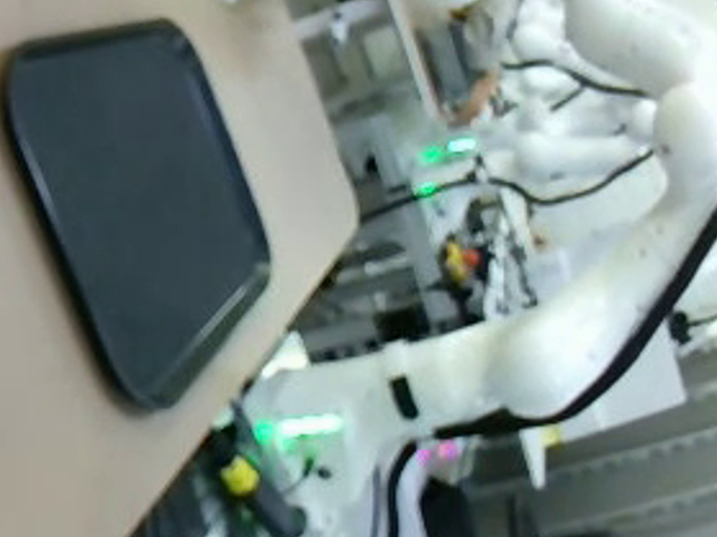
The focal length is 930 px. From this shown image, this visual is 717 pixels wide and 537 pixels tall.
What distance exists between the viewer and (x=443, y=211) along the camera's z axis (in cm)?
262.3

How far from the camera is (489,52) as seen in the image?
2547 millimetres

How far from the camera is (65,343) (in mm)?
549

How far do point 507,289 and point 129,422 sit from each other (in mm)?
2352

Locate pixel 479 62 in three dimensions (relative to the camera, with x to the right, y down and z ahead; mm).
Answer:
(345, -566, 2567)

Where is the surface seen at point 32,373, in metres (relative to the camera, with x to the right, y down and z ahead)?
(-0.184, 0.060, 0.508)

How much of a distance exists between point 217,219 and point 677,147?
21.32 inches

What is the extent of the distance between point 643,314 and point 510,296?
1789mm

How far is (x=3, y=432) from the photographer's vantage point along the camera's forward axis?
471 mm

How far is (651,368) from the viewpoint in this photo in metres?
2.468

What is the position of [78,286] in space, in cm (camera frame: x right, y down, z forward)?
(-17.1, 1.1, 56.0)

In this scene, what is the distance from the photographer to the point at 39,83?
0.592 metres

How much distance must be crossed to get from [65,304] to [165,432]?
12.7cm

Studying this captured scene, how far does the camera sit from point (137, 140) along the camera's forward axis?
2.322 ft

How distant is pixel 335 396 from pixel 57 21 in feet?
2.105

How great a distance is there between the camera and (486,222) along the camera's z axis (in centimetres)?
289.9

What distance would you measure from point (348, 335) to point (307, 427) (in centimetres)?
162.2

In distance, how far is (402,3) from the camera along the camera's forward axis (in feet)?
7.681
